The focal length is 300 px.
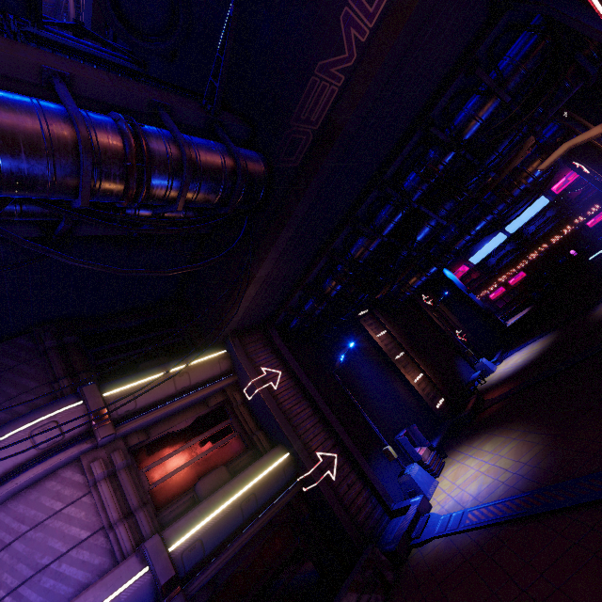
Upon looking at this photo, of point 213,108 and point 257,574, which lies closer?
point 213,108

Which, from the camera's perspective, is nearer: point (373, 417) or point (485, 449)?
point (485, 449)

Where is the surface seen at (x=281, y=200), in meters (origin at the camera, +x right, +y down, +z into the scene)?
(-0.56, -2.90, 8.73)

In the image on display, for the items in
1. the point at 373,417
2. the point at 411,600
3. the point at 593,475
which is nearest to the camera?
the point at 593,475

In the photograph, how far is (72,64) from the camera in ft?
19.8

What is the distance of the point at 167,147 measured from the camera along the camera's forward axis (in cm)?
666

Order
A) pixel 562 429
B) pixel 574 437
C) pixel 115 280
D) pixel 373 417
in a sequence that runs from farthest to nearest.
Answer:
pixel 373 417 → pixel 115 280 → pixel 562 429 → pixel 574 437

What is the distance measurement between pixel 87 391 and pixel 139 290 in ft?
15.0

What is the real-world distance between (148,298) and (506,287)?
52.6 metres

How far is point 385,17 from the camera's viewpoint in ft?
19.5

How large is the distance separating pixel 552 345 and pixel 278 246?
17405 millimetres

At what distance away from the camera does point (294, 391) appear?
12750 mm

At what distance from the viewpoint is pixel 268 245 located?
364 inches

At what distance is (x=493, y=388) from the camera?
57.8 feet

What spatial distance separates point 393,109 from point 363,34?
1768mm

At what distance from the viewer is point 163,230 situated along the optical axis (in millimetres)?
7059

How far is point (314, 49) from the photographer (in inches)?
288

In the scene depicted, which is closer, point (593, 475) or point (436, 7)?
point (436, 7)

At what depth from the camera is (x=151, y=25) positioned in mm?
9750

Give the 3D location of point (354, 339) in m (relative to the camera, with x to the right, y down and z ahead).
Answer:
(3.10, 2.22, 17.56)

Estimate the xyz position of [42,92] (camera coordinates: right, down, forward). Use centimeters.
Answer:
(-500, -404, 583)

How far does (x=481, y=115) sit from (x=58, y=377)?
15.1 m

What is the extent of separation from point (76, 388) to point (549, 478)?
1381cm
